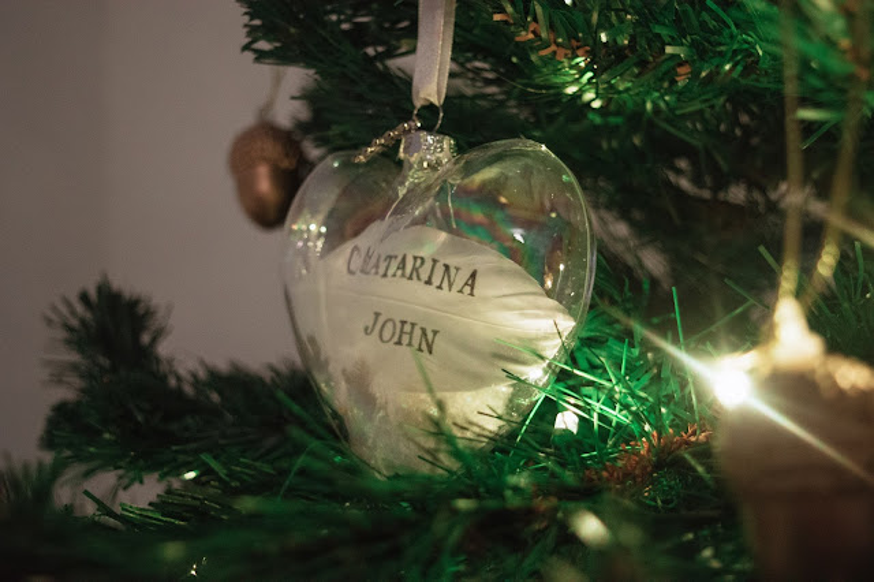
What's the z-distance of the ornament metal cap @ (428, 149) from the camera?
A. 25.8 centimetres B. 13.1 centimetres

A.

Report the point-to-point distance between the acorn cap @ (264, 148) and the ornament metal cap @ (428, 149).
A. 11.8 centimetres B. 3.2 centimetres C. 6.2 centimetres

A.

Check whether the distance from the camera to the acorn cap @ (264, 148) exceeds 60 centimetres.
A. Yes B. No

B.

